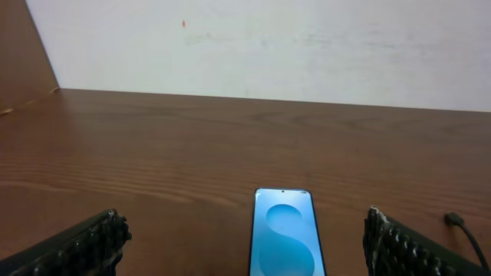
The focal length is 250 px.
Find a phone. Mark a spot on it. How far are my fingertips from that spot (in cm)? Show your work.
Where the fingertips would meet: at (245, 226), depth ≈ 9.5 cm
Phone: at (285, 241), depth ≈ 26.6 cm
Ahead = object depth - fingertip depth = 26.6 - 9.5 = 17.1 cm
Right of the fingertips ≈ 4.2 cm
Down from the fingertips ≈ 7.7 cm
Straight-line distance = sqrt(ahead^2 + right^2 + down^2) = sqrt(17.1^2 + 4.2^2 + 7.7^2) = 19.2 cm
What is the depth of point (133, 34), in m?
0.556
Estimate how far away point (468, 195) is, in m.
0.346
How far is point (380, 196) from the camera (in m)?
0.338
